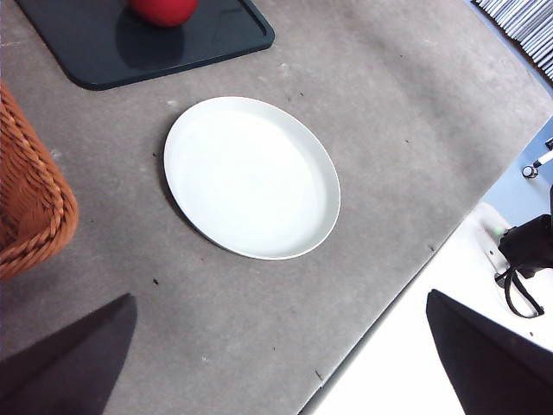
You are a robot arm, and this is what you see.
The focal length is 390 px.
The true width of the plate is 19cm.
The plate at pixel (252, 177) and the wicker basket at pixel (39, 212) are 20cm apart.
By my estimate, the wicker basket is 26cm from the camera.
